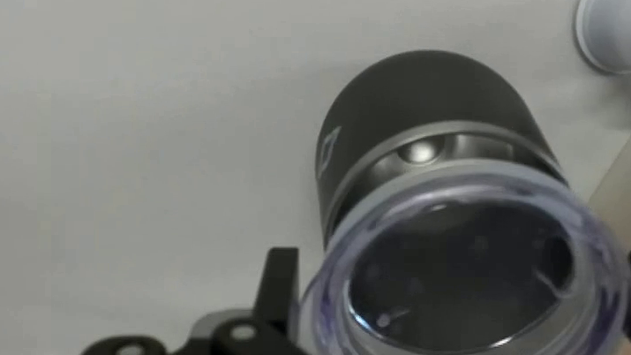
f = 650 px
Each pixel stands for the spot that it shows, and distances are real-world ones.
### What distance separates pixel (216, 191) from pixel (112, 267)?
0.072m

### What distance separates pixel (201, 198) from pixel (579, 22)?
0.189m

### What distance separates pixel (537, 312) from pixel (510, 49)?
0.149m

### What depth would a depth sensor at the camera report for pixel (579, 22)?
It's about 0.274m away.

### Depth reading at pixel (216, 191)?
Estimated at 0.316m.

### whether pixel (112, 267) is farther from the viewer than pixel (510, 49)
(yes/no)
yes

